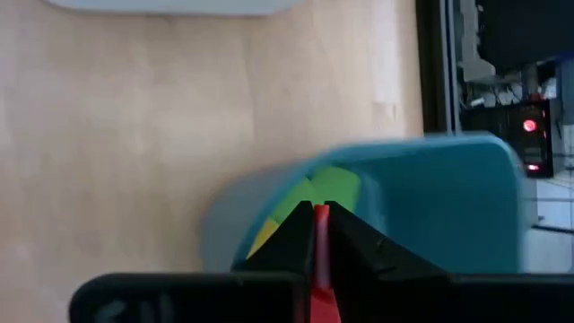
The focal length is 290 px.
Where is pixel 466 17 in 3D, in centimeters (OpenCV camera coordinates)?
(114.3, -94.4, 185.5)

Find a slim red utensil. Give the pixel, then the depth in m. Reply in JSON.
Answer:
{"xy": [319, 223], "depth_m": 0.091}

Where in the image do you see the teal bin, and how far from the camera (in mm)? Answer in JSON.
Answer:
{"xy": [448, 206], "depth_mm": 162}

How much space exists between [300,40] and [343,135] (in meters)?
0.07

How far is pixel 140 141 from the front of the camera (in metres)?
0.12

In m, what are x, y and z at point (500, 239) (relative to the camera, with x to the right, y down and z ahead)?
(0.107, 0.038, 0.146)

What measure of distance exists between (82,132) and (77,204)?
2.8 cm

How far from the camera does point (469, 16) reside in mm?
1846

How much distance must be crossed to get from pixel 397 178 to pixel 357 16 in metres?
0.11

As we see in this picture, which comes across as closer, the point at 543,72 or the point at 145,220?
the point at 145,220

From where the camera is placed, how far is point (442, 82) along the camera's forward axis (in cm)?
22.7

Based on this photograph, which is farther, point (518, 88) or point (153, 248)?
point (518, 88)

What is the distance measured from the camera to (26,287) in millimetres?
103

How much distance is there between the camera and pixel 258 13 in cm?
15.2

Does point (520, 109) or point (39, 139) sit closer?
point (39, 139)

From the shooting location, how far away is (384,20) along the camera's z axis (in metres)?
0.21

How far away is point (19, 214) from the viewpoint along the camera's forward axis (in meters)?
0.10

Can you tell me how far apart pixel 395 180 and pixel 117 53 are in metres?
0.16

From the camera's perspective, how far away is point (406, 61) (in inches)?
9.12
